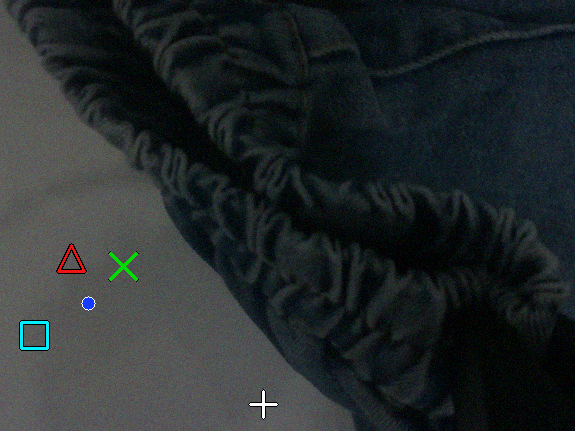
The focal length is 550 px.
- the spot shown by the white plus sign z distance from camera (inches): 6.5
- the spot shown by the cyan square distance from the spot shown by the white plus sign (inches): 2.7
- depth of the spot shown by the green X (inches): 6.1
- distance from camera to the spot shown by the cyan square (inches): 6.0
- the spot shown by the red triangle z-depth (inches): 6.0
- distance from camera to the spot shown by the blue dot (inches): 6.1
